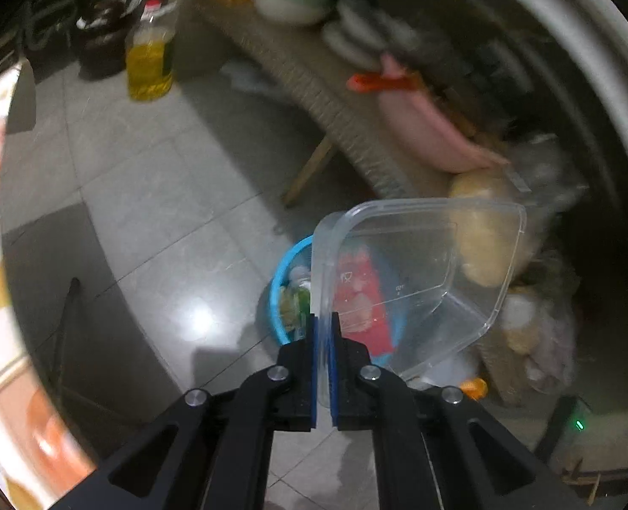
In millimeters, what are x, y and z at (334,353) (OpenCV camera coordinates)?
(7, 36, 91)

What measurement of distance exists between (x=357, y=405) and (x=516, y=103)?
0.593m

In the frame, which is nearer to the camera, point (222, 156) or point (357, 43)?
point (357, 43)

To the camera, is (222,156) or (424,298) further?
(222,156)

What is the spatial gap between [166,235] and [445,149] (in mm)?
565

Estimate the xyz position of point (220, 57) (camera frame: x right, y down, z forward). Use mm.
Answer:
(-317, -669, 653)

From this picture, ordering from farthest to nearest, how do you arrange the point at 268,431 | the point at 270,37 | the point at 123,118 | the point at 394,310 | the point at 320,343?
the point at 123,118 → the point at 270,37 → the point at 394,310 → the point at 320,343 → the point at 268,431

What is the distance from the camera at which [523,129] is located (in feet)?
1.194

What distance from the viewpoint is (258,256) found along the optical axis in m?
0.599

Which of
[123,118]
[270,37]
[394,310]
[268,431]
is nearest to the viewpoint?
[268,431]

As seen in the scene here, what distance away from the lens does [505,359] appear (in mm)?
323

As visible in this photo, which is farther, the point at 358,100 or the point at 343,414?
the point at 358,100

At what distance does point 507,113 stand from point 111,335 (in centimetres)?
94.2

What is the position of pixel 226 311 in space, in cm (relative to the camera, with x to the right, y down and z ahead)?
(-18.9, 12.1, 53.4)

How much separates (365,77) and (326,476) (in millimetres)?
804

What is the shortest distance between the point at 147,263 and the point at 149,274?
0.024 meters

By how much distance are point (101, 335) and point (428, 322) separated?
0.601 meters

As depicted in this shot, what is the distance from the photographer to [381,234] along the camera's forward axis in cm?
15.2

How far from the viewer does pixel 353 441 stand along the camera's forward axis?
1.791 ft

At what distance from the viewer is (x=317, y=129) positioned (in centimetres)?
78.5

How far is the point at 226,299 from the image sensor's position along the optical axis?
0.542 metres

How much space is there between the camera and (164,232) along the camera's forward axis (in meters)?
0.525

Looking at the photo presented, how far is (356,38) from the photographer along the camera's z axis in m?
0.343
